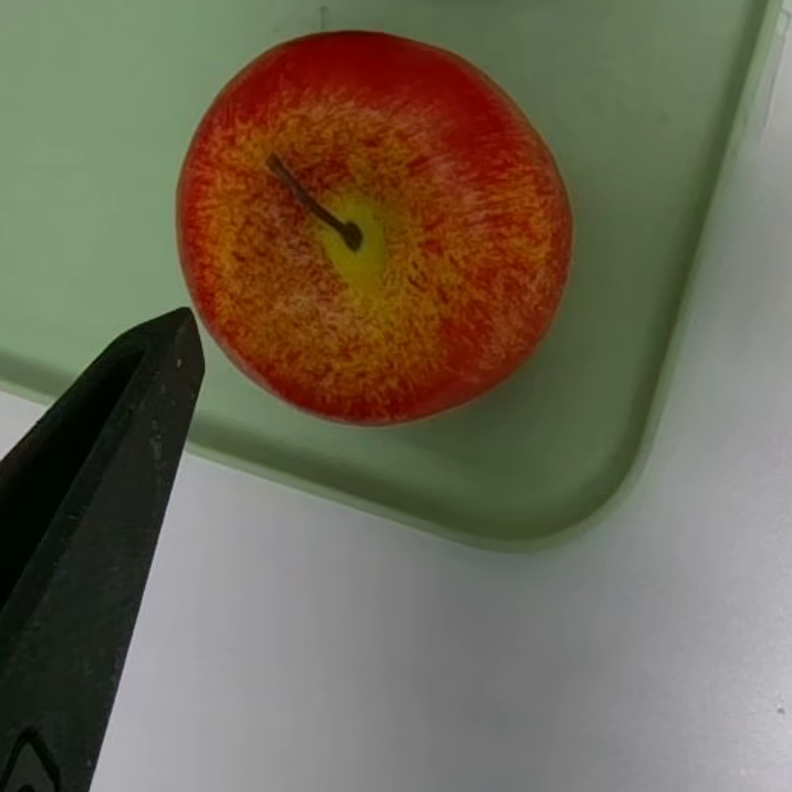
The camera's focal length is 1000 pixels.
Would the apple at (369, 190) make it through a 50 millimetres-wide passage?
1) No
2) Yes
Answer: 1
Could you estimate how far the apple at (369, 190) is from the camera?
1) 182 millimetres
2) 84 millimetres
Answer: 1
